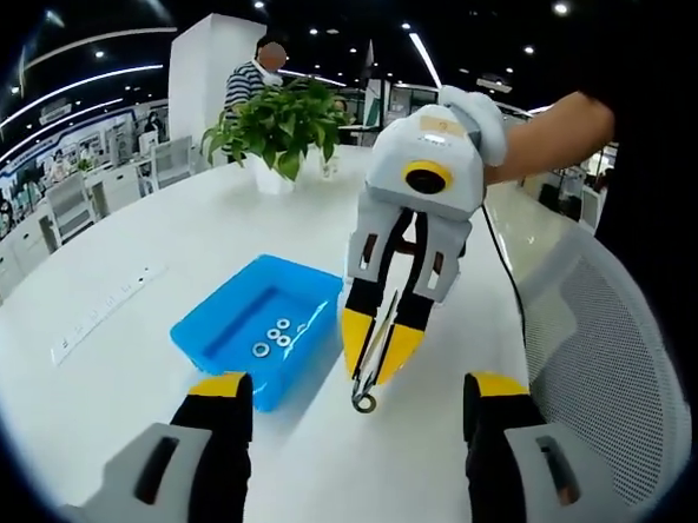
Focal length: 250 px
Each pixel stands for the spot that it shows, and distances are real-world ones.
The straight-line distance between pixel 171,253 and pixel 195,81 is 122.5 inches.
The depth of pixel 466,80 is 165.2 inches.
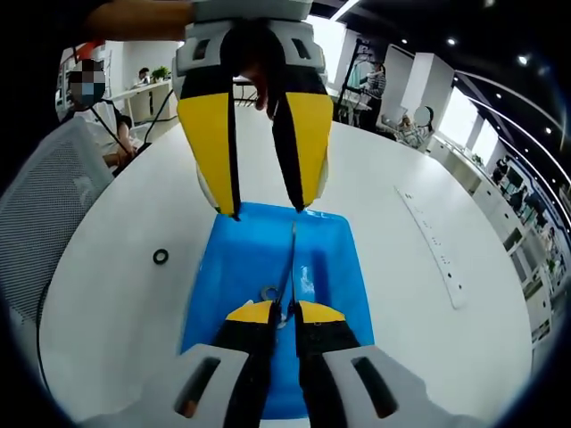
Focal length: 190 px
The straight-line distance between pixel 281,340 and the blue container at 237,276 is 2.9 inches.
The depth of the blue container at 237,276 is 6.7 inches.
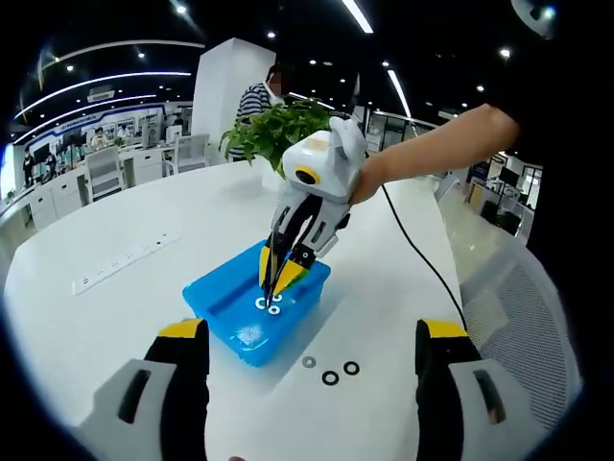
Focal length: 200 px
The straight-line distance between pixel 268,134 and the potted plant at 279,126 is 1.8 inches.
The depth of the blue container at 225,299 is 10.2 inches.
